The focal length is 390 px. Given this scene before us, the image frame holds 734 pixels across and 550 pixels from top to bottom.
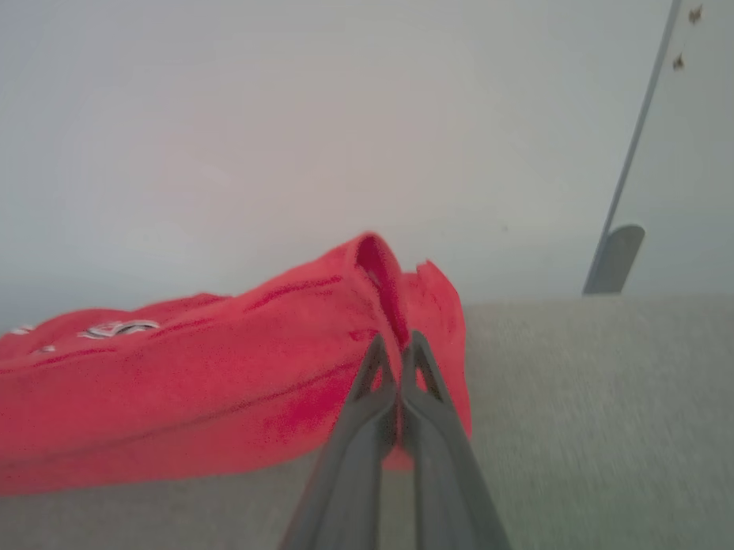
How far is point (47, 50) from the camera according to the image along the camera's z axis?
0.315 m

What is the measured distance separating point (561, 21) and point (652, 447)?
11.54 inches

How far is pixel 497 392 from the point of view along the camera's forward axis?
22.7cm

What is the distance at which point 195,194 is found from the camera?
410mm

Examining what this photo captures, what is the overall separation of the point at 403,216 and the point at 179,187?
231mm

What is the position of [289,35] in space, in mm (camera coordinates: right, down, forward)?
(-59, -182, 297)

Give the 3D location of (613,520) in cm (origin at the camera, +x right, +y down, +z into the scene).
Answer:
(11.5, 11.5, 17.0)

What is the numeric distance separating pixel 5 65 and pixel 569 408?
49.9 cm

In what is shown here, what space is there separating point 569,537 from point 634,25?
348mm

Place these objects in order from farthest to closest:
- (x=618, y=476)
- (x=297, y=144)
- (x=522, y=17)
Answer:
(x=297, y=144) > (x=522, y=17) > (x=618, y=476)

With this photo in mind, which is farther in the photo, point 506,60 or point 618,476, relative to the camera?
point 506,60

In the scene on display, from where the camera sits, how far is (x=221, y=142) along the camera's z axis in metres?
0.366

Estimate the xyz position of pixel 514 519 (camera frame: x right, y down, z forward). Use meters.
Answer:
(0.069, 0.115, 0.176)

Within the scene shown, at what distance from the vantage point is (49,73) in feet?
1.076

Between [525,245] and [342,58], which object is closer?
[342,58]

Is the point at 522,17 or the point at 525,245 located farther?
the point at 525,245

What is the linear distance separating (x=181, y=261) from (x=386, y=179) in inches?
10.63

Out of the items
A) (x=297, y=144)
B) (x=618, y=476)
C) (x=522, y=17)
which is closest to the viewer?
(x=618, y=476)

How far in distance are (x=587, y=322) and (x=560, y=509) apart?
12.6cm

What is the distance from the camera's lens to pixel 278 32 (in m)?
0.296

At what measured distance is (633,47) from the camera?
285 millimetres

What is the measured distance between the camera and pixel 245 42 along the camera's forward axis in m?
0.303

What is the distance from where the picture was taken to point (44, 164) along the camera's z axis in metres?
0.395
